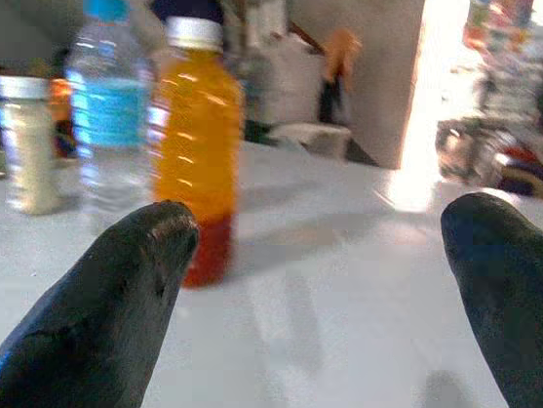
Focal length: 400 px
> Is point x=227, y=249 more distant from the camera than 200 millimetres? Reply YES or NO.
YES
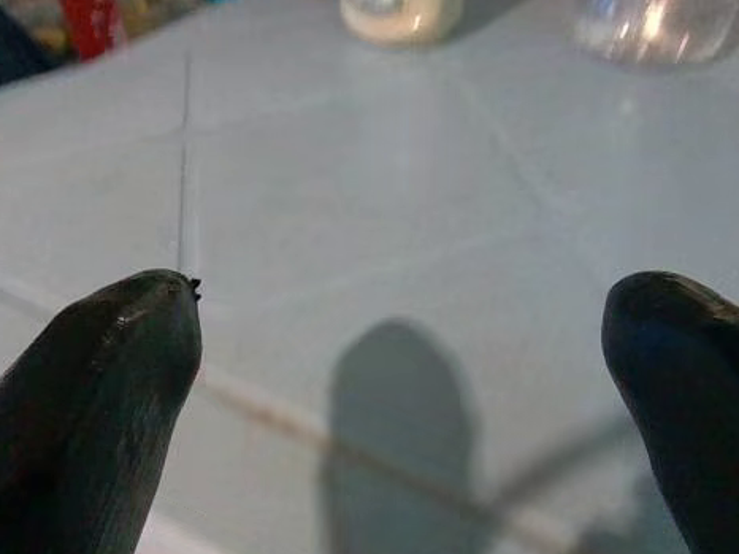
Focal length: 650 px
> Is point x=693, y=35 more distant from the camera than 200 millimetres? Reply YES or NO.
YES
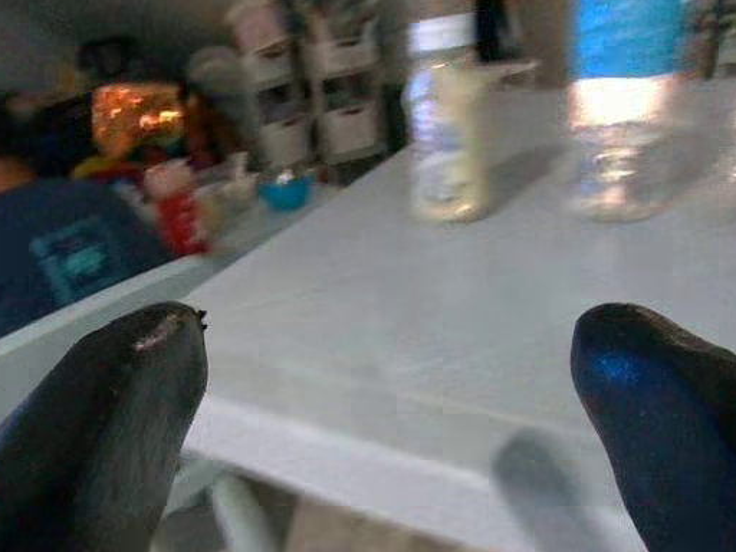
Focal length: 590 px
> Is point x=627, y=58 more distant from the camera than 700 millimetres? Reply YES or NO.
NO
